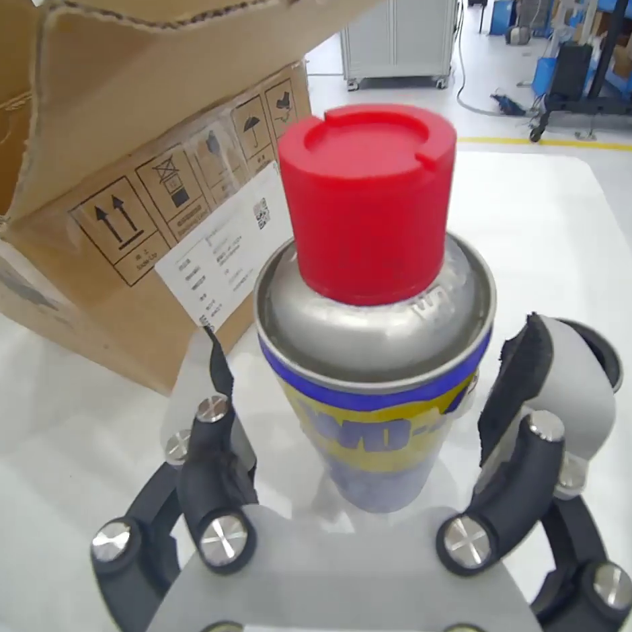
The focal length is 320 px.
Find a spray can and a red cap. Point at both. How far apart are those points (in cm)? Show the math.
Spray can: at (375, 309), depth ≈ 7.8 cm
Red cap: at (366, 176), depth ≈ 5.5 cm
Difference across the image ≈ 2.2 cm
Depth difference = 7.8 − 5.5 = 2.3 cm
Straight-line distance = √(difference across the image² + depth difference²) = √(2.2² + 2.3²) = 3.2 cm
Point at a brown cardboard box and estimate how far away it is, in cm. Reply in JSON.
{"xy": [62, 213], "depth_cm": 13.5}
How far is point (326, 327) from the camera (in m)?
0.079
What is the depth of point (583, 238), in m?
0.320
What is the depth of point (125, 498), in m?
0.200
